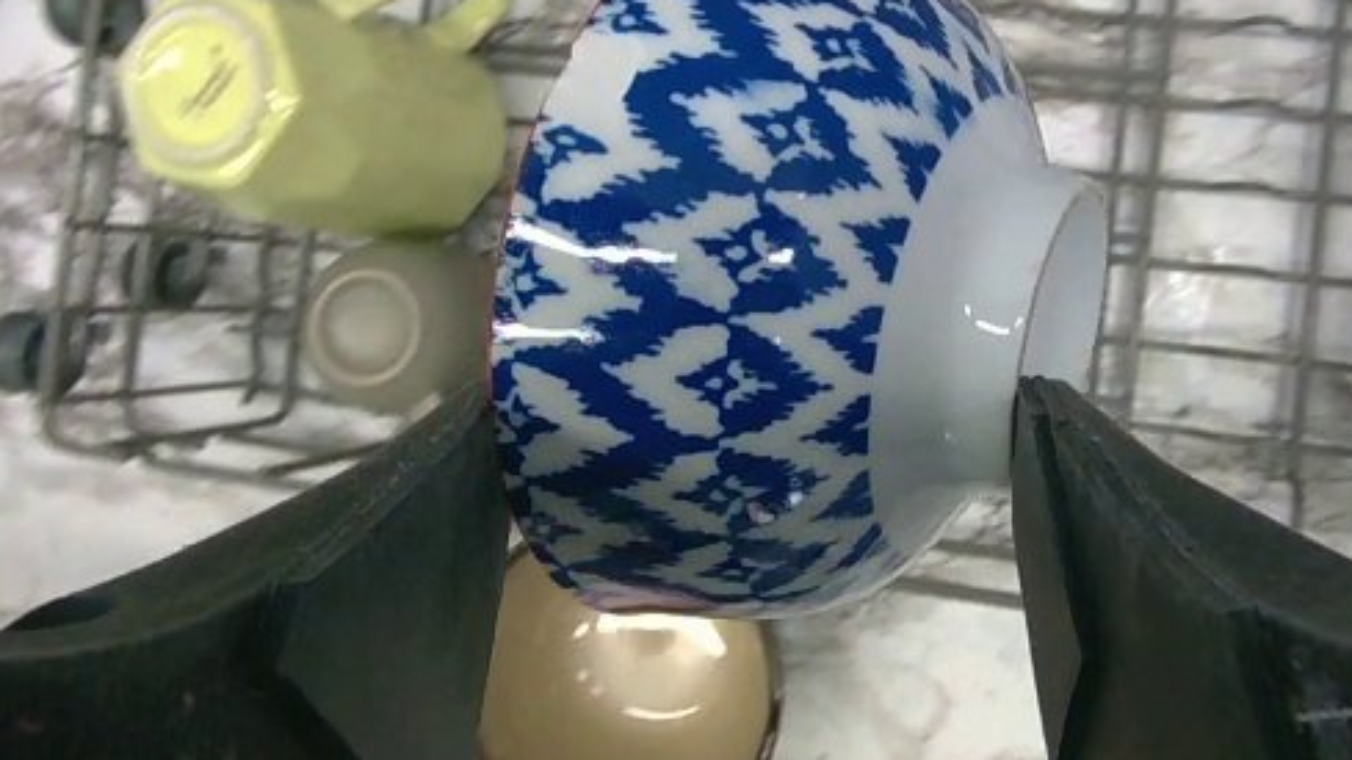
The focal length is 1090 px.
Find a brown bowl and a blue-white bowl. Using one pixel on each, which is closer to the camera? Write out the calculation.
Brown bowl: at (628, 728), depth ≈ 39.9 cm
Blue-white bowl: at (800, 244), depth ≈ 12.6 cm
Depths: 12.6 < 39.9
Closer to the camera: blue-white bowl
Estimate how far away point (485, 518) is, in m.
0.13
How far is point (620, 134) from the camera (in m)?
0.13
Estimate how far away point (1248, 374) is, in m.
0.39
